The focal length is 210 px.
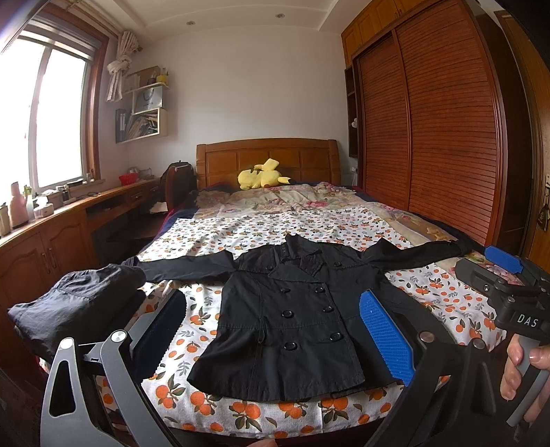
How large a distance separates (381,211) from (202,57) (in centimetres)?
233.2

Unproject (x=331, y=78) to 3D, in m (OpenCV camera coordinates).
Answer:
(0.642, -1.647, 1.952)

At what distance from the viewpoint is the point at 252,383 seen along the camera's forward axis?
271mm

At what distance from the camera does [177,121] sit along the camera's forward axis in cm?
193.9

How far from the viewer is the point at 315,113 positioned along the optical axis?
2.08m

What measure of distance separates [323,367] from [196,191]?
1791 millimetres

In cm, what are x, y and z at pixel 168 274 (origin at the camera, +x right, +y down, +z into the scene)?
(-33.8, 16.0, 60.3)

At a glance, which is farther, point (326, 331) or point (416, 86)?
point (416, 86)

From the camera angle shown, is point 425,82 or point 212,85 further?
point 212,85

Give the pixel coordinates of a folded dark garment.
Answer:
(75, 303)

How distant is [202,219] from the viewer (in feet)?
4.24

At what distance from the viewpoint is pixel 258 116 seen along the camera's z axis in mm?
2034

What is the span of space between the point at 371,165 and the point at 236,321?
1.73 meters

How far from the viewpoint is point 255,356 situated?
1.104ft

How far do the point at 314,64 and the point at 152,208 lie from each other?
2.25 meters

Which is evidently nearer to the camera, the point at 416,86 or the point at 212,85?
the point at 416,86

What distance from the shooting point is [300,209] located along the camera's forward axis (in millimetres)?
1403

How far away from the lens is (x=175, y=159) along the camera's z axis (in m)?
2.05
